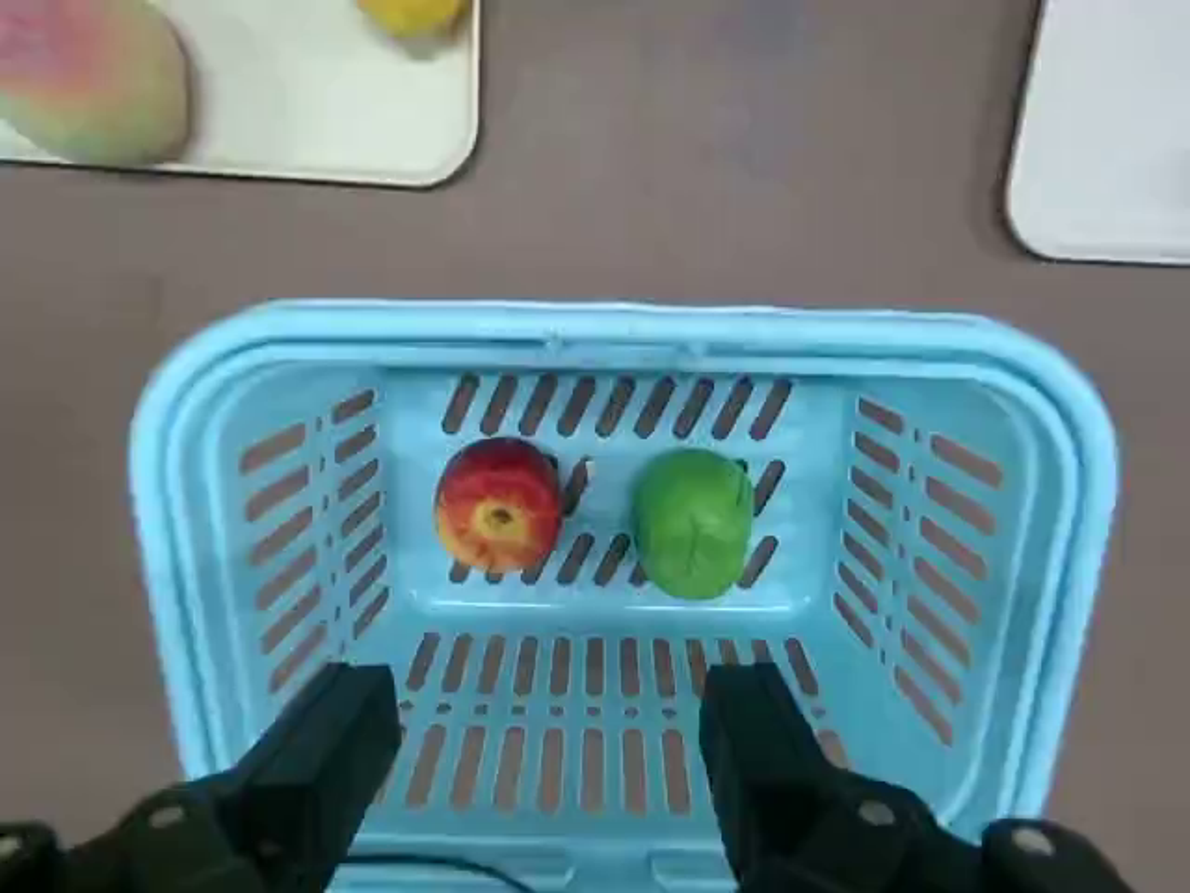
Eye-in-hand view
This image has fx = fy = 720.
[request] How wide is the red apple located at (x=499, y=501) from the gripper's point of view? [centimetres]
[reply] 6.2 cm
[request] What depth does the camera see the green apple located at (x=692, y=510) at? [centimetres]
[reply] 35.1 cm
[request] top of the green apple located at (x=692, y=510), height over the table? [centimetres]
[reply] 7.0 cm
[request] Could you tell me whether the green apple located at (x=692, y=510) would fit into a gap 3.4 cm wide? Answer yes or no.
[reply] No
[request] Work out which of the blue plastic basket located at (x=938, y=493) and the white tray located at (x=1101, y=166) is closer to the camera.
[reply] The blue plastic basket
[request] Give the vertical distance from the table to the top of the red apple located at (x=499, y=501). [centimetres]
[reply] 6.1 cm
